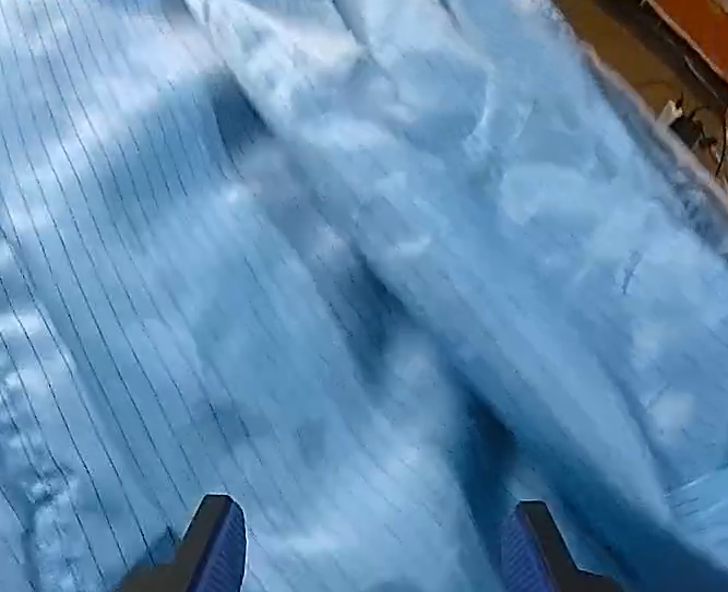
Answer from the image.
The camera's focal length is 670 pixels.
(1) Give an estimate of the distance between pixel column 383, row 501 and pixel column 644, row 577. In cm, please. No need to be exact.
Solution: The distance is about 8 centimeters.
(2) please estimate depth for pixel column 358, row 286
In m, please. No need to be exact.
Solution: Around 0.20 meters.
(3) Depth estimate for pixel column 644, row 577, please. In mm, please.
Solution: It's about 161 millimeters away.
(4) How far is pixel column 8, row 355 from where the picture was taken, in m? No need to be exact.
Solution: Pixel column 8, row 355 sits about 0.14 meters away.
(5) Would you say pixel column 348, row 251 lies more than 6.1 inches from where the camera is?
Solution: yes
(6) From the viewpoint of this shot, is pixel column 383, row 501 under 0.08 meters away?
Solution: no
